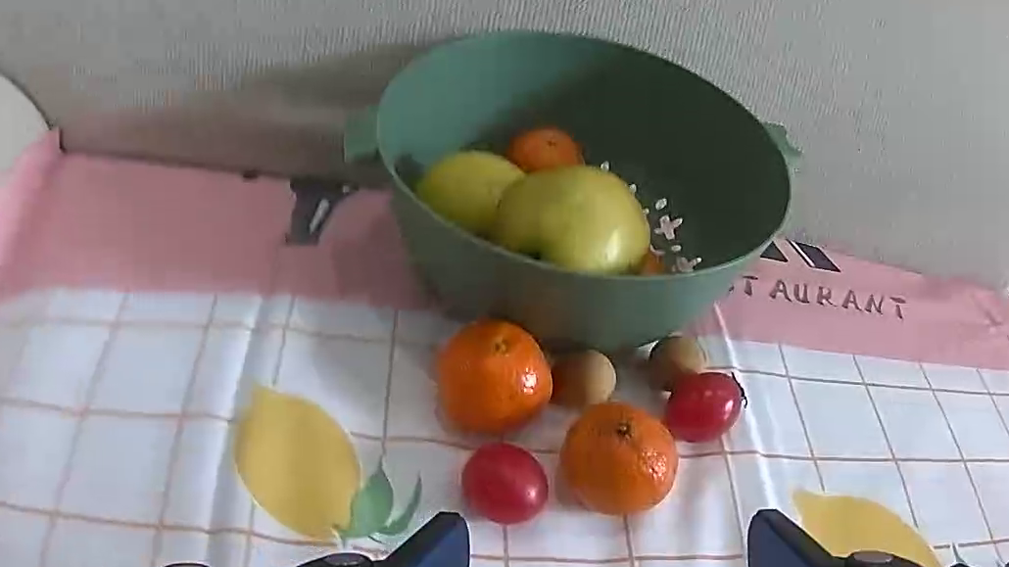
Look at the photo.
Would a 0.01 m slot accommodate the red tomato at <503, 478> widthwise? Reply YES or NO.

NO

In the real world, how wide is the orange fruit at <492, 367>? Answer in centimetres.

4.5

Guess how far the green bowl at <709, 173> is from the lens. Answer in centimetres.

39.7

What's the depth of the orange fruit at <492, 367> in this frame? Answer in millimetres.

279

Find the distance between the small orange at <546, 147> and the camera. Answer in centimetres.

38.7

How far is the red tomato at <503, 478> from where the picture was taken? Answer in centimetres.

26.2

